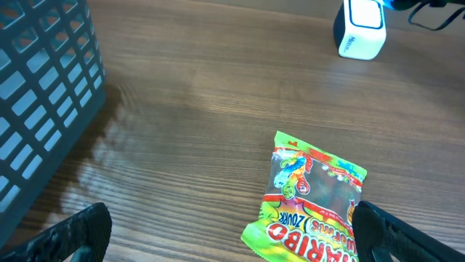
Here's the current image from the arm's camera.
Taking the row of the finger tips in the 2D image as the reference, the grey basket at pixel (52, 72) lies above it.
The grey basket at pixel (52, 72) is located 26.4 cm from the end effector's fingertips.
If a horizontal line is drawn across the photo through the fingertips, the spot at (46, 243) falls below it.
